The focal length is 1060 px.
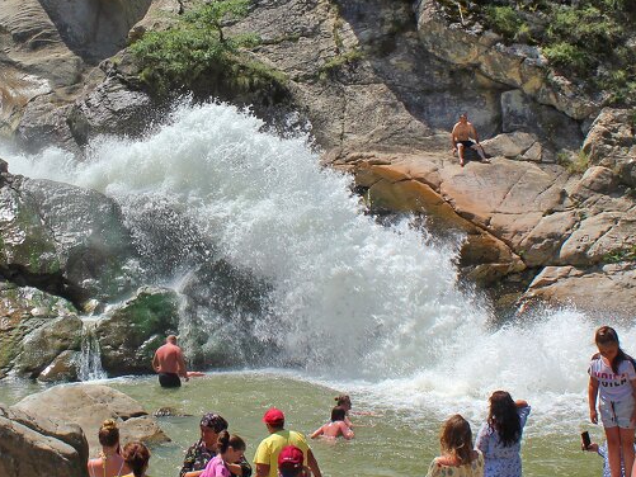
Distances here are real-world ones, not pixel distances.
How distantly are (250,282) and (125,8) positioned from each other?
9.06m

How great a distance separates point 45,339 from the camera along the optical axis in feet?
50.2

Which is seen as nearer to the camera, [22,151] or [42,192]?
[42,192]

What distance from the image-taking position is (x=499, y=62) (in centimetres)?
1991

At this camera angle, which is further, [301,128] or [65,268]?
[301,128]

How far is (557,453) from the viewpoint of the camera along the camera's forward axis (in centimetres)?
1173

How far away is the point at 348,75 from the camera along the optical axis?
2119 cm

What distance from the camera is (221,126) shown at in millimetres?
19679

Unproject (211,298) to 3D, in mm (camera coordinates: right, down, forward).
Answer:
(-1725, 966, 17231)

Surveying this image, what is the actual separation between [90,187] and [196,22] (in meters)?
4.55

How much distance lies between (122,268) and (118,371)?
2017 millimetres

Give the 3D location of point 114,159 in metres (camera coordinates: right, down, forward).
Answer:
(-3.82, -1.48, 19.74)

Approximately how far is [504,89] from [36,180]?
8755mm

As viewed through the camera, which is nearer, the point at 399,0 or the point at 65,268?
the point at 65,268

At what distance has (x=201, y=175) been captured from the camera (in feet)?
61.9

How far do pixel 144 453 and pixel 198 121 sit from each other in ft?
45.4

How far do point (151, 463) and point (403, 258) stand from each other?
759 cm

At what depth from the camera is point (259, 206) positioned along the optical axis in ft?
60.0

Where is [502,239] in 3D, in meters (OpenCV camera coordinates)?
(2.96, -0.02, 18.07)

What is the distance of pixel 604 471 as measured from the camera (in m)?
9.50

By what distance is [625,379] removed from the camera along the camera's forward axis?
8.91 metres
